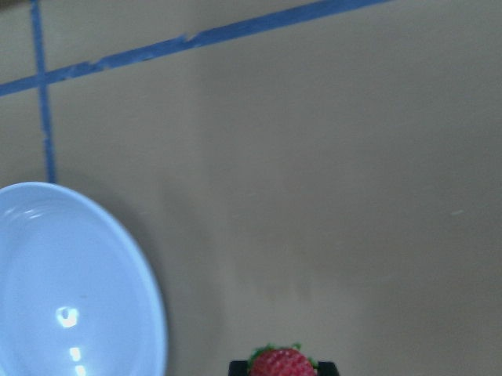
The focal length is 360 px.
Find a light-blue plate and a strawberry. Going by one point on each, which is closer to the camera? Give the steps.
Light-blue plate: at (82, 309), depth: about 26.9 cm
Strawberry: at (271, 360), depth: about 14.4 cm
Comparison: 14.4 < 26.9
Closer to the camera: strawberry
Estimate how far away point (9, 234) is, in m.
0.276
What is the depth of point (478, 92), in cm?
18.7
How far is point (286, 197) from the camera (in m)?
0.221
